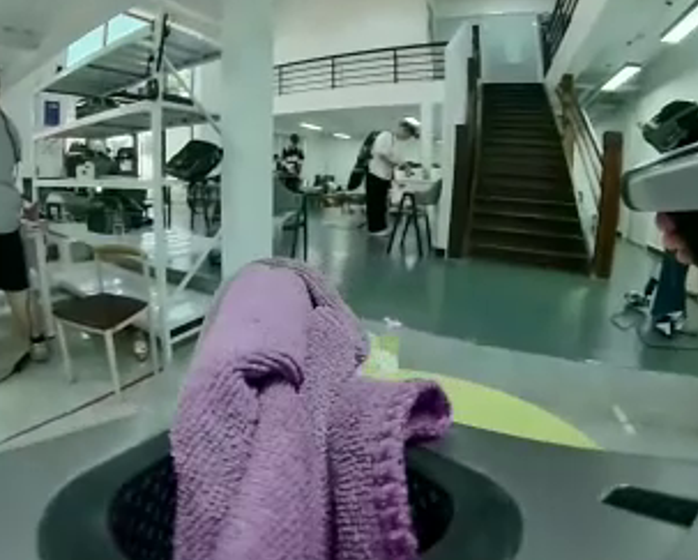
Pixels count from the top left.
depth diff the point at (19,150) - the point at (487,402) (m): 0.61
deeper of the point at (65,91) and the point at (284,31): point at (284,31)
estimated 3D distance, the point at (452,323) to the point at (487,402) (m): 1.49
the point at (180,266) range from camera (m): 2.37
sensor-to-point at (452,323) distance (m): 2.02
the point at (102,312) range from camera (m): 1.37
